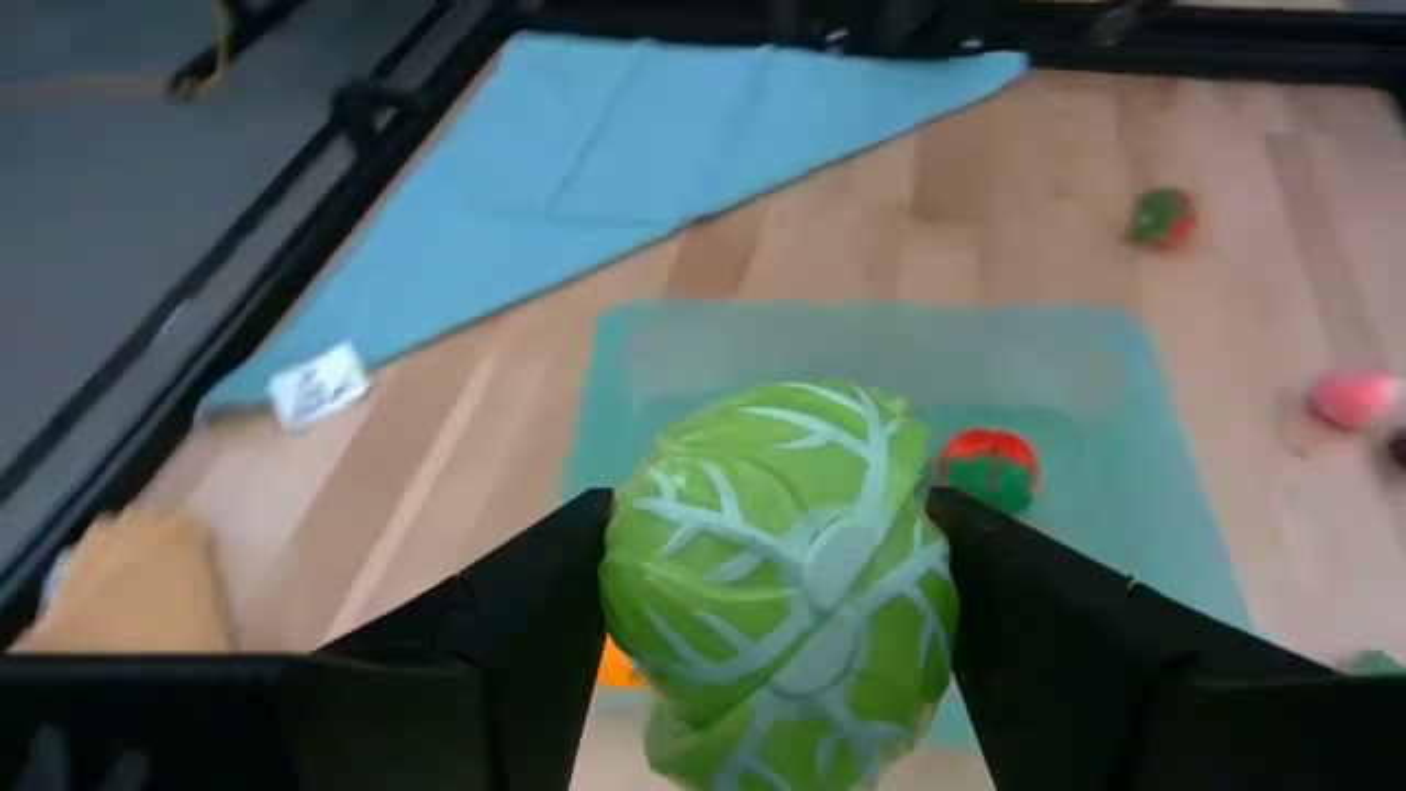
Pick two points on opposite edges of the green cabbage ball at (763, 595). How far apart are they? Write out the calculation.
Real span ≈ 4.2 cm
Edge pixels: (609, 624), (949, 562)
Apparent span = √((949 − 609)² + (624 − 562)²) = 346 px
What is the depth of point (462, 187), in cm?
52.2
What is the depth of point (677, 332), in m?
0.36
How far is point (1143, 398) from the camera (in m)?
0.31
